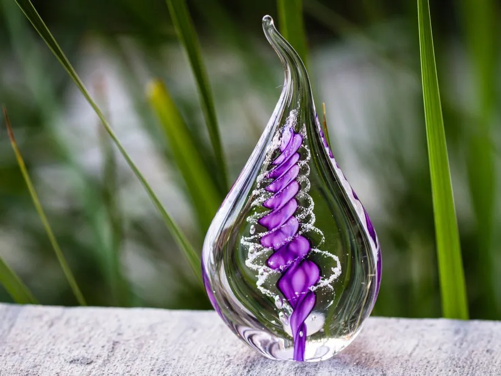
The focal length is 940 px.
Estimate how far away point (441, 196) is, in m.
0.396
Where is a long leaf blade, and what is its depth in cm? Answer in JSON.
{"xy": [43, 216], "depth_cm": 42.8}
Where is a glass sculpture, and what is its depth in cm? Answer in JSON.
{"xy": [292, 235], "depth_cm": 37.8}
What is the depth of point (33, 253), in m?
0.613
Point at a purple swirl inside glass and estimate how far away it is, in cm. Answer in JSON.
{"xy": [290, 239], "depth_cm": 37.7}
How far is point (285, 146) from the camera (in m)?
0.380
